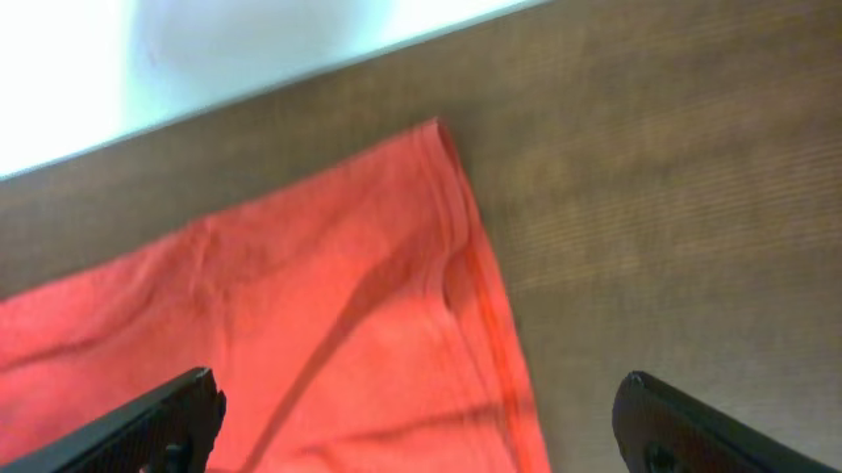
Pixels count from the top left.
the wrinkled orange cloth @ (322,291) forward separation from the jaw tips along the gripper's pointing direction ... 125 millimeters
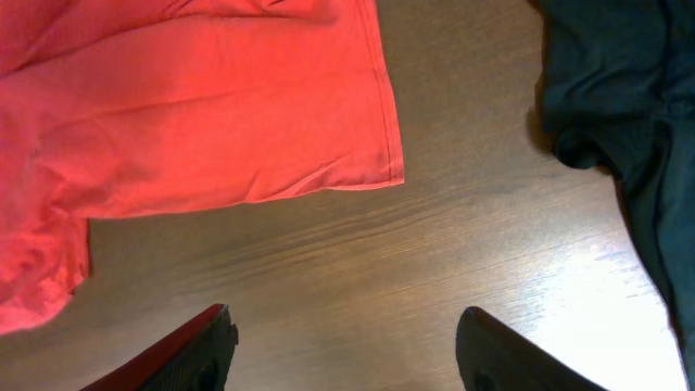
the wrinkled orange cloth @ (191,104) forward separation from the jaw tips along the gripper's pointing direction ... 349 millimeters
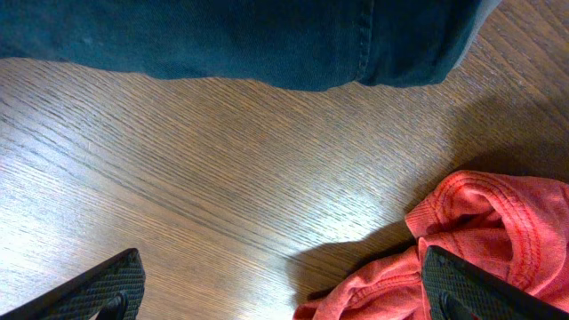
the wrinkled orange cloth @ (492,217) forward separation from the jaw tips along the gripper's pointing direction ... 58 millimeters
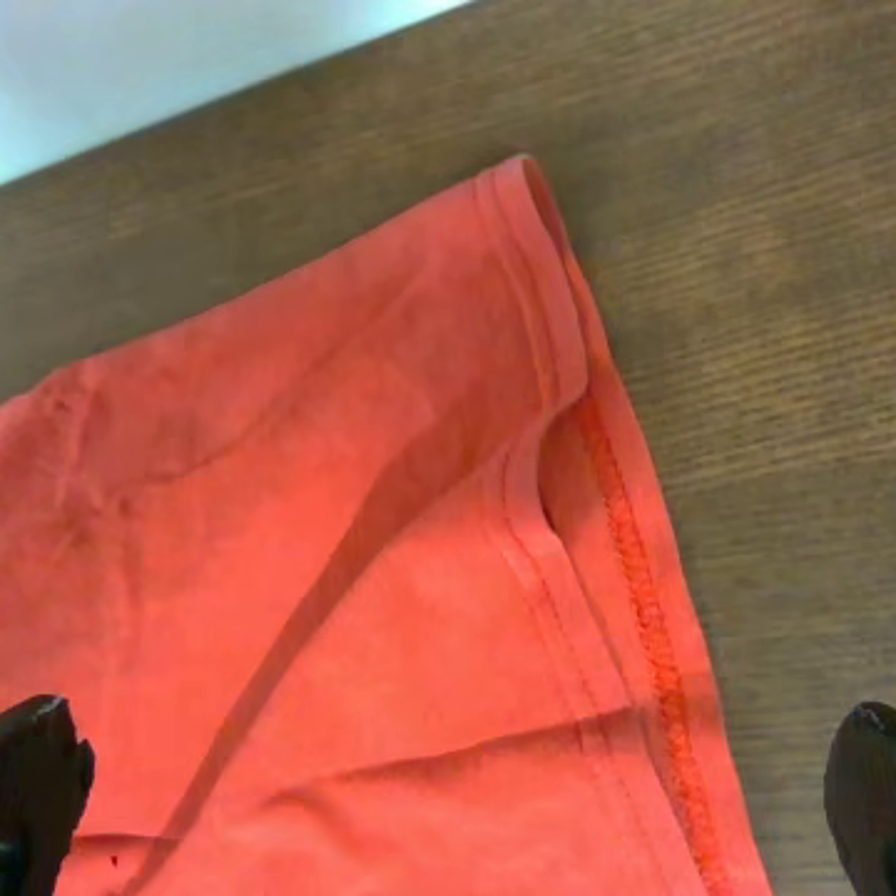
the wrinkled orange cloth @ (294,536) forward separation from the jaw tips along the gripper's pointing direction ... 125 millimeters
